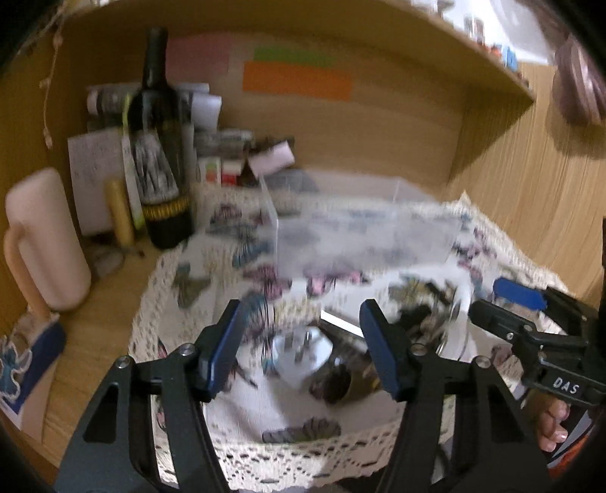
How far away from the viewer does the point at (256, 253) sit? As far as I can tell, the point at (256, 253) is 0.274 meters from the camera.
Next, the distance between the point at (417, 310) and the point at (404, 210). The segment joining the point at (417, 310) and the point at (404, 210) has a length of 0.222 meters.
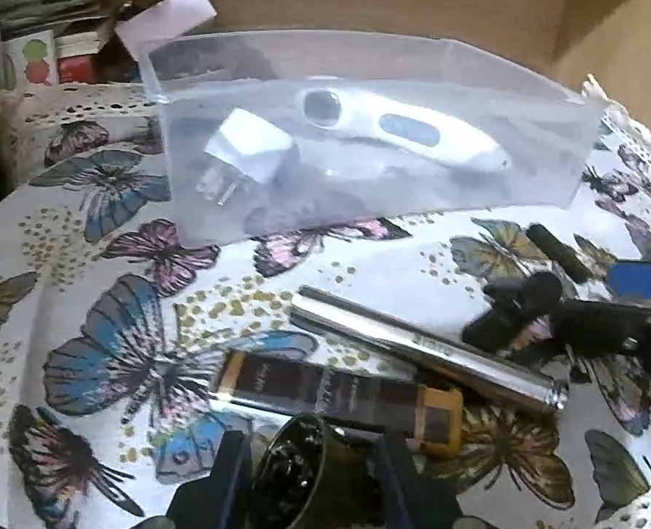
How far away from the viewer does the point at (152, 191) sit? As far as I can tell, the point at (152, 191) is 0.228 meters from the camera.
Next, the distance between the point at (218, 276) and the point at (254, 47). The segment joining the point at (218, 276) and the point at (254, 47) has a length of 0.194 meters.
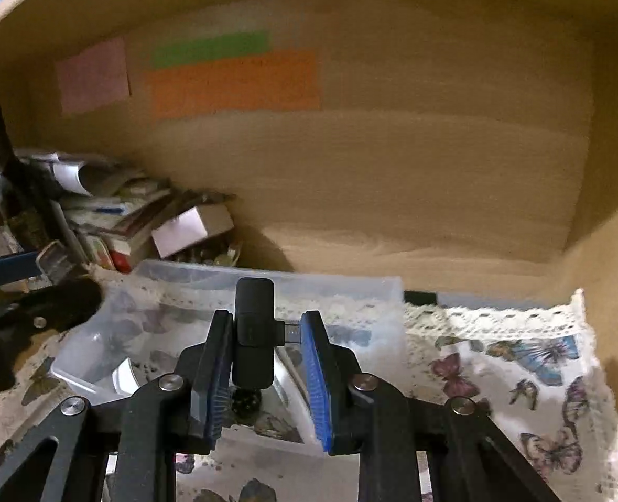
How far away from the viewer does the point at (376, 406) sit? As far as I can tell, the point at (376, 406) is 0.070 meters from the camera.
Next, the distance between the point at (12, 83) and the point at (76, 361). The segment joining the point at (12, 83) and the point at (76, 361) has a length of 0.450 meters.
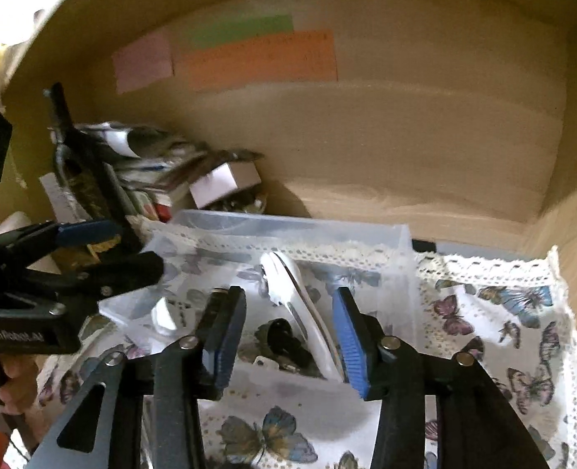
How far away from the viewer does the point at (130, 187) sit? As far as I can tell, the point at (130, 187) is 0.289 meters from the camera.
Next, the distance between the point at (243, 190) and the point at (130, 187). The segment joining the point at (243, 190) and the point at (130, 187) has a length of 0.156 meters.
